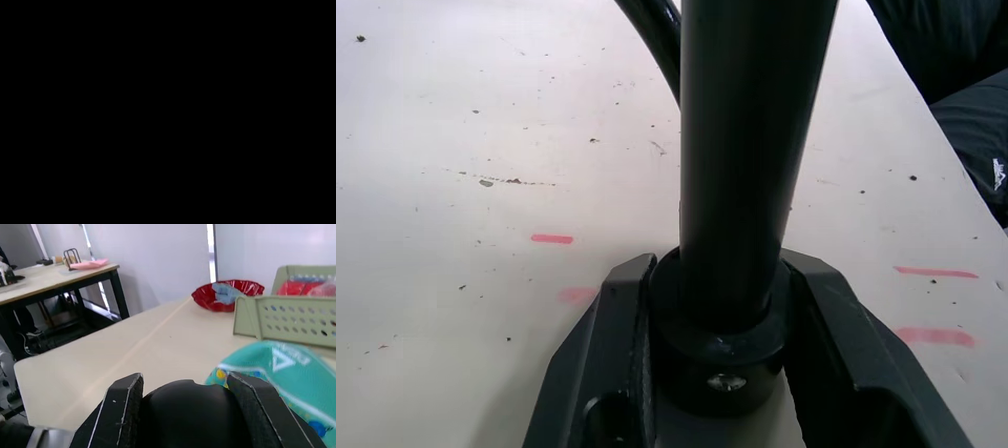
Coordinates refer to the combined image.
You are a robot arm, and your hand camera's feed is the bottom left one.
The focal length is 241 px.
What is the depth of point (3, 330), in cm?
121.6
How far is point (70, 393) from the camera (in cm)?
53.2
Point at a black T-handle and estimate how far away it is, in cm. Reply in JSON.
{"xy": [182, 447], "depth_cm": 6.8}
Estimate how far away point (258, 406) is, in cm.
6.7
